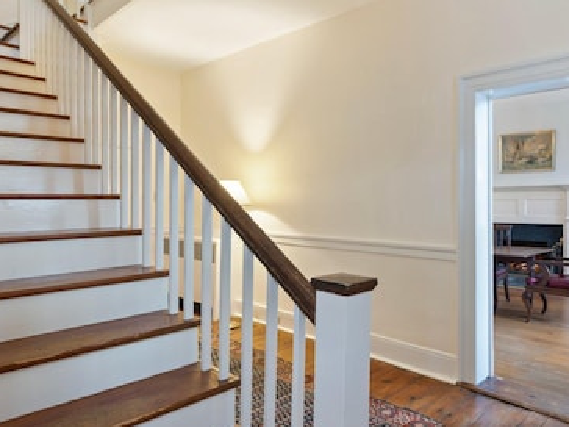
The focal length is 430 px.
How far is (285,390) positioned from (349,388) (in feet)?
5.18

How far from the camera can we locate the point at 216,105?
184 inches

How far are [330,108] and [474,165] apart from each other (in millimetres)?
1319

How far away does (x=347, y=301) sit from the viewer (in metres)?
1.16

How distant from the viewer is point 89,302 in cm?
191

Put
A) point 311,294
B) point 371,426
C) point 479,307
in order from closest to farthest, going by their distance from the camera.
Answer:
point 311,294
point 371,426
point 479,307

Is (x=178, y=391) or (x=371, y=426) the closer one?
(x=178, y=391)

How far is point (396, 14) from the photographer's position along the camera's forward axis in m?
2.93

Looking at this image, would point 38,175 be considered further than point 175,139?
Yes

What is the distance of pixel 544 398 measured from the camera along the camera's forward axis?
2.34 meters

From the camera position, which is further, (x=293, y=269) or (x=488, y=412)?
(x=488, y=412)

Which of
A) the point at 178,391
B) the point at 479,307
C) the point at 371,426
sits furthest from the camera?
the point at 479,307

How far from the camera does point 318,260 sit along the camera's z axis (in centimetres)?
361

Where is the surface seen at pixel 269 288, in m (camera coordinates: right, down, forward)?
(-0.04, 0.24, 1.43)

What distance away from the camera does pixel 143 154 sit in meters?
2.07

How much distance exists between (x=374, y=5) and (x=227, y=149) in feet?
6.93

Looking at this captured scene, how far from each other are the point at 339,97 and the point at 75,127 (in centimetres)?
180

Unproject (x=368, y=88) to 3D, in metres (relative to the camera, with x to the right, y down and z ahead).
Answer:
(0.64, -0.93, 3.12)

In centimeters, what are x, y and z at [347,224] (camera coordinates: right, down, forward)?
(52, 9, 335)

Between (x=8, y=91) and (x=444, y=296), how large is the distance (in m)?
3.09

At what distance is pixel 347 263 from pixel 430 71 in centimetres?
156

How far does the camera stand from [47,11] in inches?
126

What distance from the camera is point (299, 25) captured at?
3.61 m
